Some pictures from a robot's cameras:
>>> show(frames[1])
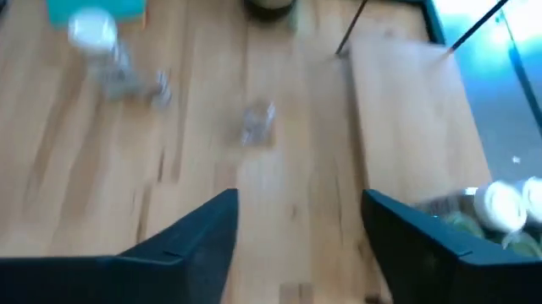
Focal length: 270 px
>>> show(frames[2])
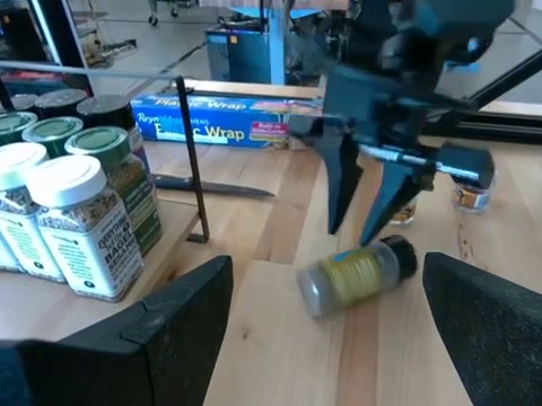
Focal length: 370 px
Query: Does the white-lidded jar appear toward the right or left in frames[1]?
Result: right
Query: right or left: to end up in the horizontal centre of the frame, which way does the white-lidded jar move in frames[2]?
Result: right
